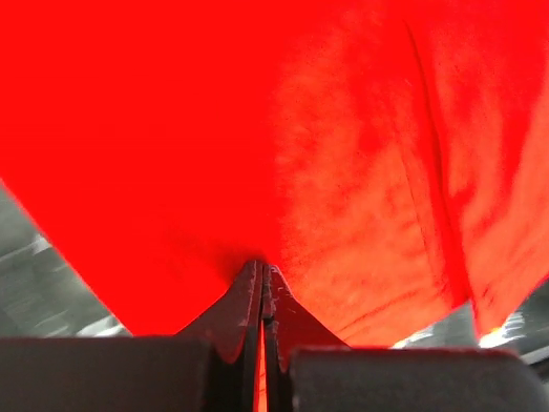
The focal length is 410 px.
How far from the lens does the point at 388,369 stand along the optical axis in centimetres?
3.2

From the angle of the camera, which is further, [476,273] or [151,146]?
[476,273]

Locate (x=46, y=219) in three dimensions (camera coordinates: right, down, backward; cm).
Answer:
(-6.7, 0.4, -11.8)

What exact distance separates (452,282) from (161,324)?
0.399 feet

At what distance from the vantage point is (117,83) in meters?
0.111

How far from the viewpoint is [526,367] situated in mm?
34

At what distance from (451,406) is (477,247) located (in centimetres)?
15.9

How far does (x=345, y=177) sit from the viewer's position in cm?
14.3

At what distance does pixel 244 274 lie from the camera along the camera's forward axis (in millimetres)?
133

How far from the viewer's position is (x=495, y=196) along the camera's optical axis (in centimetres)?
16.7

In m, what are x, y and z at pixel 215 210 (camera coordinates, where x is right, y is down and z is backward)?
(-0.019, 0.002, -0.132)

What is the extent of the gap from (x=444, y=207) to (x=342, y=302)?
5.5 cm

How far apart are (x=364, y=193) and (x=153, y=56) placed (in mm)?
83

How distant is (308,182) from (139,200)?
0.179 feet

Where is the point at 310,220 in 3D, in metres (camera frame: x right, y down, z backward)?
(0.012, 0.005, -0.143)

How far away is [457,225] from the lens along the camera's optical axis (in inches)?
6.50

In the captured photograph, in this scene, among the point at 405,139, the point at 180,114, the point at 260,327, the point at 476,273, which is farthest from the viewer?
the point at 476,273

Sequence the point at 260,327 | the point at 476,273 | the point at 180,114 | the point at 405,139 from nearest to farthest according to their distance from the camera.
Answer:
the point at 260,327
the point at 180,114
the point at 405,139
the point at 476,273

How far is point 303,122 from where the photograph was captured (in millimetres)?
132

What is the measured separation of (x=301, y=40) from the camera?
0.403 feet

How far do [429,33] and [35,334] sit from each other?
16.9 centimetres

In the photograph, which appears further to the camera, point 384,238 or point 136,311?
point 384,238
